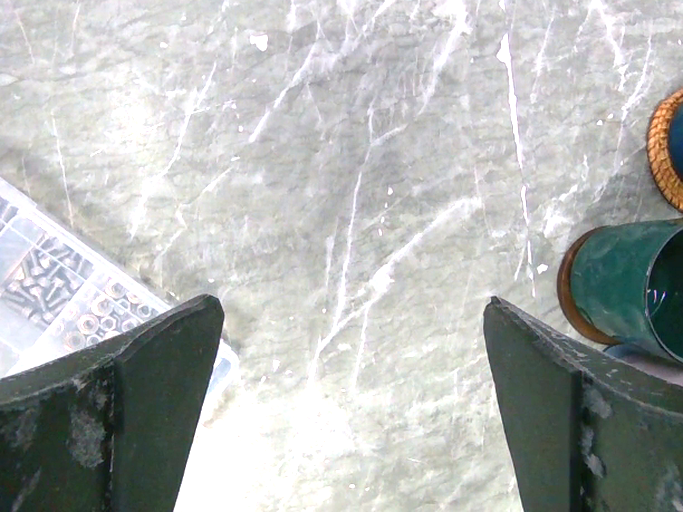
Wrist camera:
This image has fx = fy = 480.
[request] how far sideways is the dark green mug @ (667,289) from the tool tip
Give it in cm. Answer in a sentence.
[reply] Taken left-right from the claw, the dark green mug @ (667,289) is located 23.0 cm right.
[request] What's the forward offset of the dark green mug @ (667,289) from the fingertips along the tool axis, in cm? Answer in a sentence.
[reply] Looking down the gripper's axis, the fingertips are behind the dark green mug @ (667,289) by 12.5 cm.
